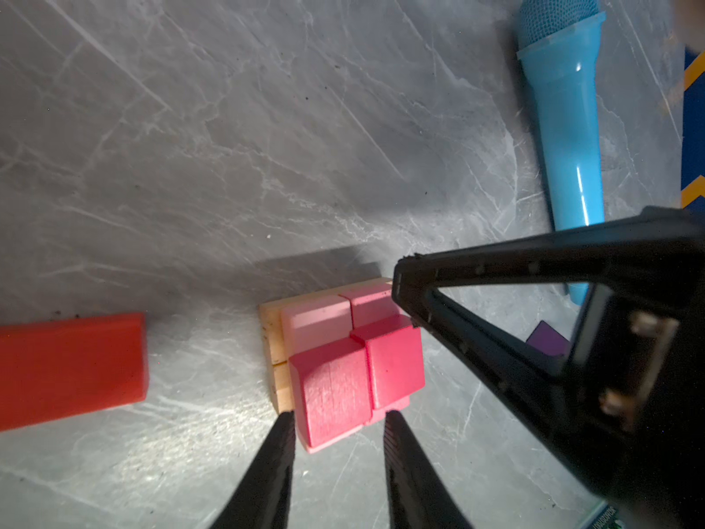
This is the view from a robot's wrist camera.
Comparing how far the red brick seen at (33, 375) and the blue microphone-shaped tube seen at (562, 124) are from the camera, the farther is the blue microphone-shaped tube.
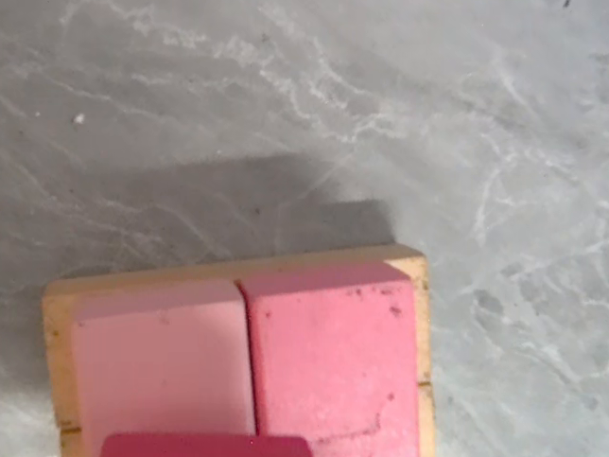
Comparing how far the surface at (269, 330) and the surface at (596, 455) are from the camera, the farther is the surface at (596, 455).
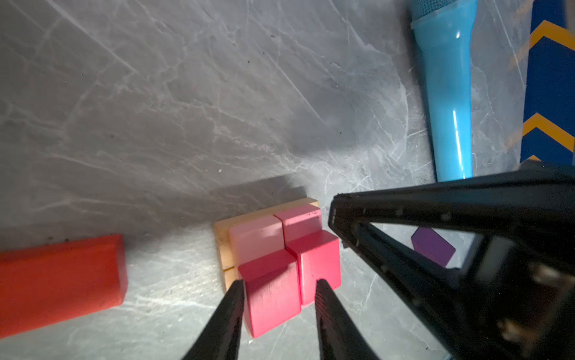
Comparing how far the surface at (312, 315) and the surface at (250, 256) are from the camera, the farther is the surface at (312, 315).
